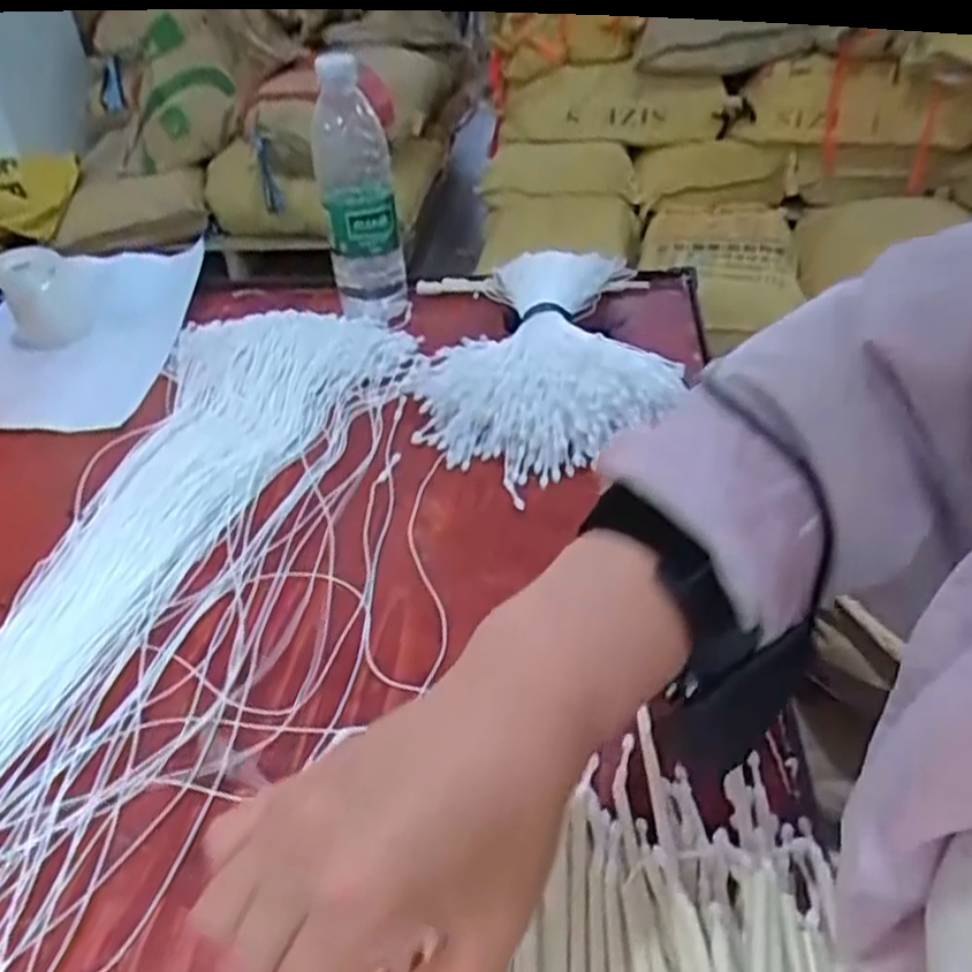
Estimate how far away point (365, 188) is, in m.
0.697
